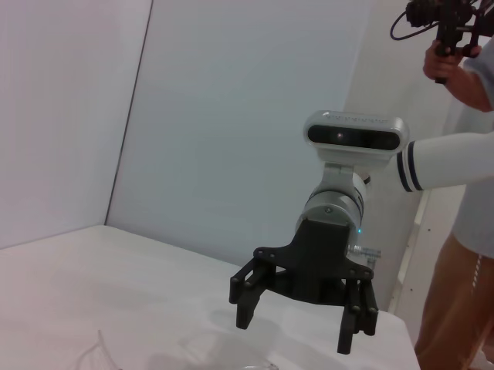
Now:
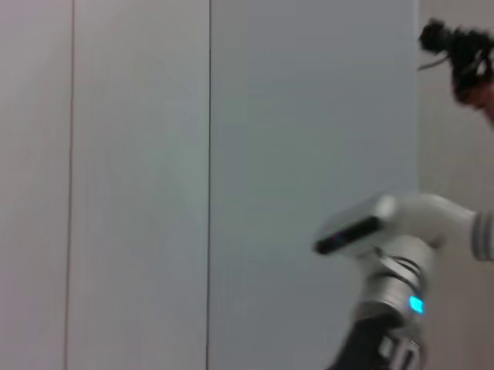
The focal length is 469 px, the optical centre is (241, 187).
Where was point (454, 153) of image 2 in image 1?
[387, 82]
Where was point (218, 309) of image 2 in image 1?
[127, 152]
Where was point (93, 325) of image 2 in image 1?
out of view
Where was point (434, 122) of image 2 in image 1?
[378, 48]
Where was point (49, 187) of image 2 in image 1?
out of view
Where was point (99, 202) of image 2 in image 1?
out of view
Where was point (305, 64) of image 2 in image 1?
out of view
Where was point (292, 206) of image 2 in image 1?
[223, 66]
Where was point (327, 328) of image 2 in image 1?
[228, 189]
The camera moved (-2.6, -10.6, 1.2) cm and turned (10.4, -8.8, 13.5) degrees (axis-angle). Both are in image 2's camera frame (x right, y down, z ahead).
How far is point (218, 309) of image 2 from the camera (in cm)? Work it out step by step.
Match in image 1: (127, 152)
Lens distortion: small
With the camera's turn undone = (127, 152) rotated by (-10.4, 8.8, -13.5) degrees = (205, 255)
Disparity in y = 255 - 309 = -54 px
Pixels from centre = 255 - 187 = 68 px
Depth = (focal length * move down - pixels from centre * move ahead) / disparity = (469 * (-10.6) - 68 * 1.2) / (-54) = (-4971.4 - 81.6) / (-54) = -5053 / (-54) = 93.6 cm
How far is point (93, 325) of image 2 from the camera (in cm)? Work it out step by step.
Match in image 1: out of view, so can't triangulate
Depth by eye ≈ 59.7 cm
